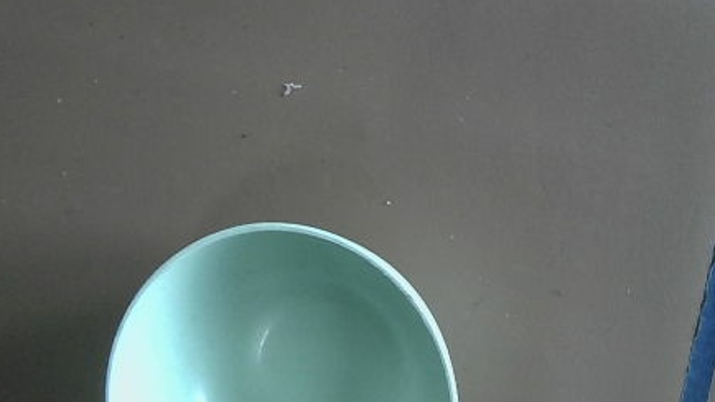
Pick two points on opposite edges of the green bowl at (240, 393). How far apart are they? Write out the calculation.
True size ≈ 13.2 cm
Opposite edges: (107, 393), (455, 393)
Size in pixels = 455 - 107 = 348 px
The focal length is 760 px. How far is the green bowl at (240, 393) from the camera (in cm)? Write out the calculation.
Depth = focal length · true size / size in pixels = 760 · 13.2 / 348 = 28.8 cm
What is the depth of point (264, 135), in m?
0.333
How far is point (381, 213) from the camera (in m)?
0.325
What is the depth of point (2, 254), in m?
0.356
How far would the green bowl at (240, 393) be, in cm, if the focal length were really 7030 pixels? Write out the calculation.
Depth = focal length · true size / size in pixels = 7030 · 13.2 / 348 = 266.7 cm
